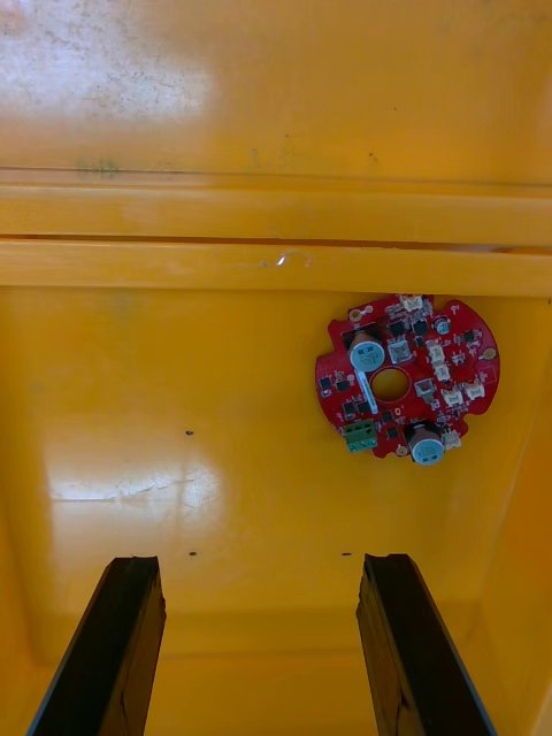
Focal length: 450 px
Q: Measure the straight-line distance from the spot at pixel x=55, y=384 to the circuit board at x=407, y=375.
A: About 17.7 centimeters.
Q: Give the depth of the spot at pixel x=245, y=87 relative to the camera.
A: Somewhere near 18.4 centimeters.
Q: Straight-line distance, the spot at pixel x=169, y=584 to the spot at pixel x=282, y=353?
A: The distance is about 16.8 centimeters.
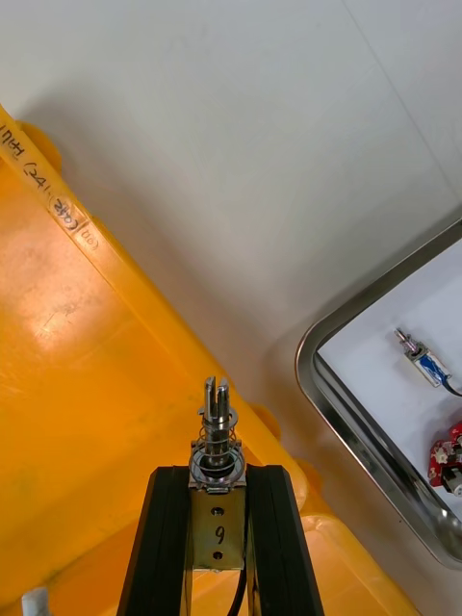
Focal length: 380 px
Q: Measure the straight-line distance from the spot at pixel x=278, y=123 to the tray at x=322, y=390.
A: About 18.1 centimeters.
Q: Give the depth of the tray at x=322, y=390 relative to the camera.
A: Somewhere near 26.0 centimeters.
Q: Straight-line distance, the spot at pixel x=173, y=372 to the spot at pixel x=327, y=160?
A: The distance is about 18.5 centimeters.
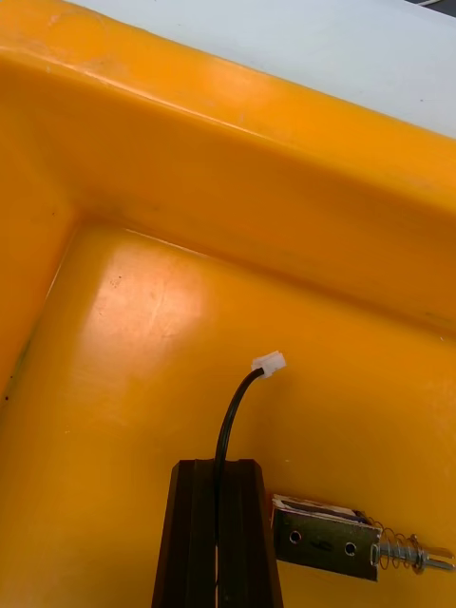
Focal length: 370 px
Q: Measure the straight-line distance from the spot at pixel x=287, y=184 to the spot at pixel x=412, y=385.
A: About 9.4 centimeters.
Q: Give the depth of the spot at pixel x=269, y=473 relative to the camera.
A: Somewhere near 12.1 centimeters.
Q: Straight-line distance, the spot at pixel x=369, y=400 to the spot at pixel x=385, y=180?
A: The distance is about 8.6 centimeters.
